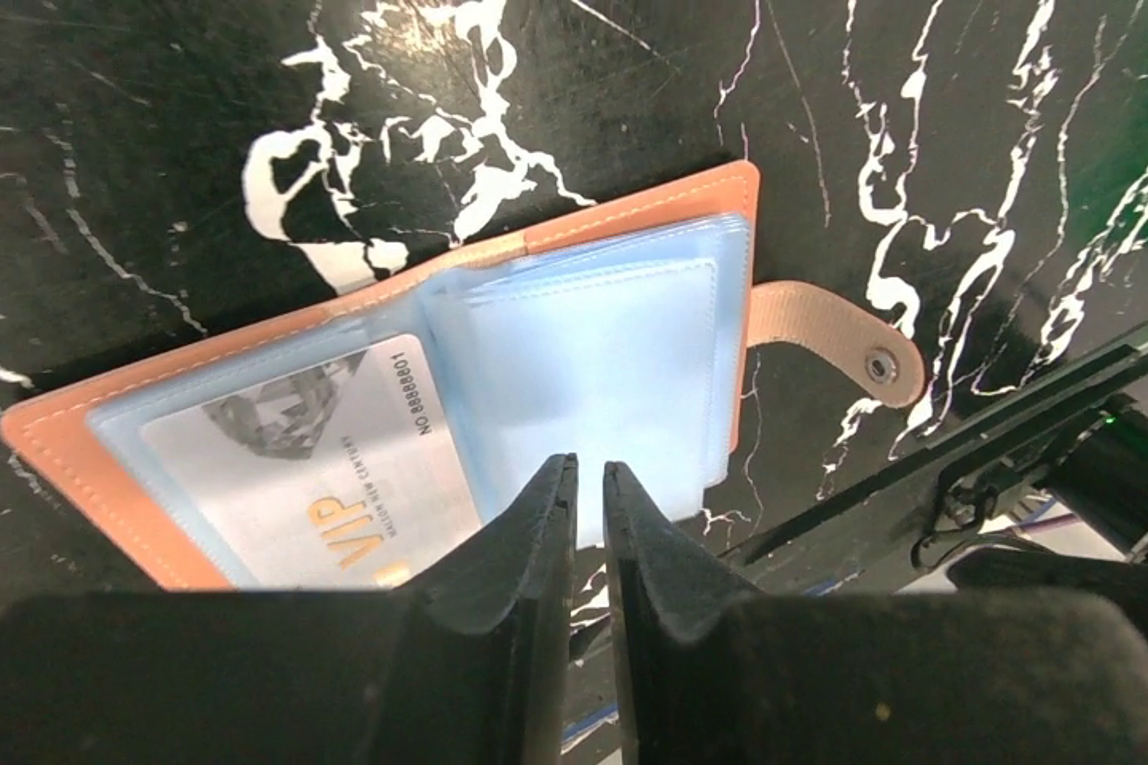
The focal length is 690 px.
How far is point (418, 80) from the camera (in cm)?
12.0
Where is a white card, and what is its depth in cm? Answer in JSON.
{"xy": [311, 461], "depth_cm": 14.9}
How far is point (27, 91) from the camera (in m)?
0.097
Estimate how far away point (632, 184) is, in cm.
15.3
